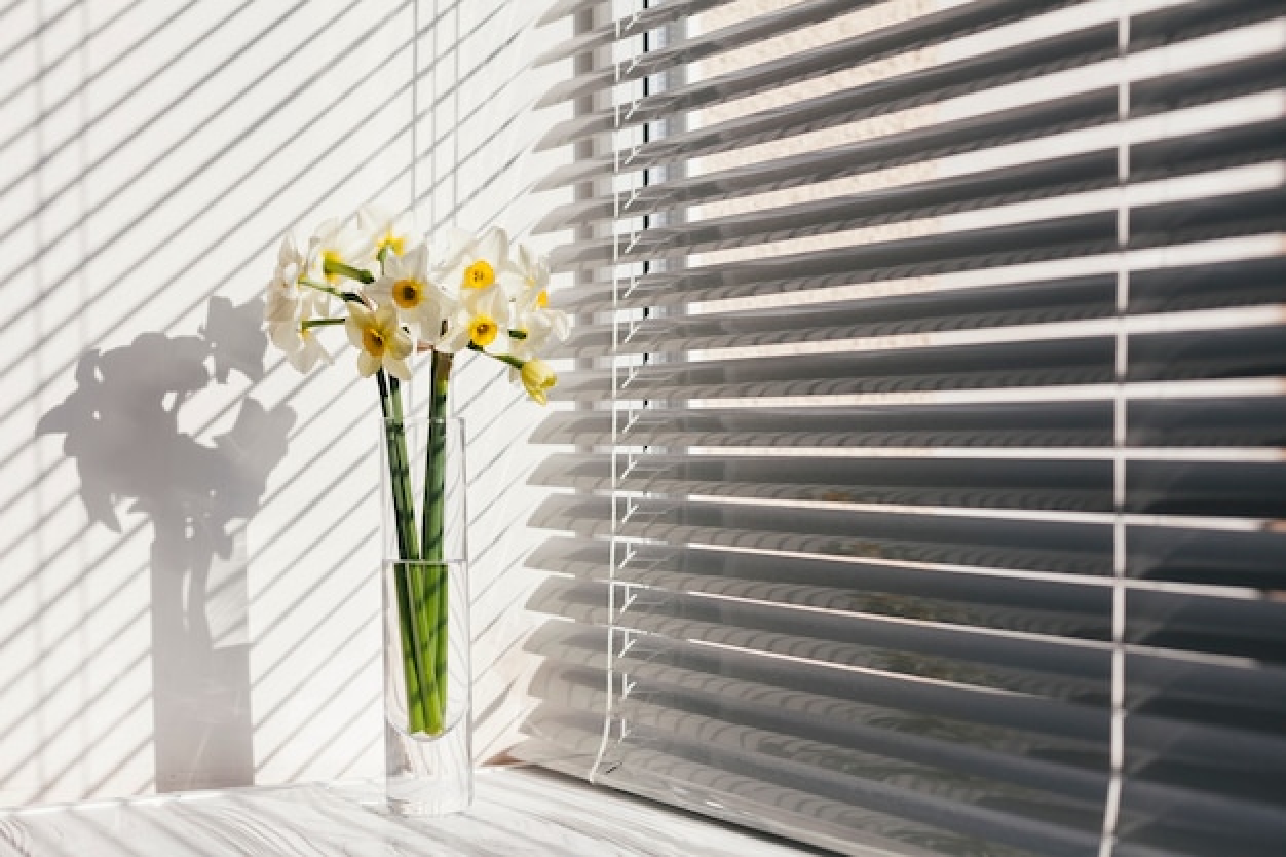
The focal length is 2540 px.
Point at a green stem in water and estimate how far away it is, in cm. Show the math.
Pixel: (438, 516)
Endpoints: (438, 352), (438, 710)
Size in the image = 710 - 352 = 358 px
True size ~ 18.1 cm
Depth = focal length * true size / size in the image = 2540 * 18.1 / 358 = 128.4 cm
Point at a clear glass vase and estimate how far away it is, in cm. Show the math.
Pixel: (426, 621)
Endpoints: (422, 420), (430, 814)
Size in the image = sqrt((430 - 422)**2 + (814 - 420)**2) = 394 px
True size ~ 20.0 cm
Depth = focal length * true size / size in the image = 2540 * 20.0 / 394 = 128.9 cm
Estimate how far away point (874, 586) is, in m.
1.184
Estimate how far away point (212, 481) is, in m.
1.347
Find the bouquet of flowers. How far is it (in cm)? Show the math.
Pixel: (389, 346)
Endpoints: (401, 218), (438, 728)
Size in the image = sqrt((438 - 401)**2 + (728 - 218)**2) = 511 px
True size ~ 25.8 cm
Depth = focal length * true size / size in the image = 2540 * 25.8 / 511 = 128.2 cm
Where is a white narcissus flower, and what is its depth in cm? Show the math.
Pixel: (413, 292)
Endpoints: (391, 255), (440, 336)
Size in the image = sqrt((440 - 391)**2 + (336 - 255)**2) = 95 px
True size ~ 4.7 cm
Depth = focal length * true size / size in the image = 2540 * 4.7 / 95 = 125.7 cm
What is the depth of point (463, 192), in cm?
142.8
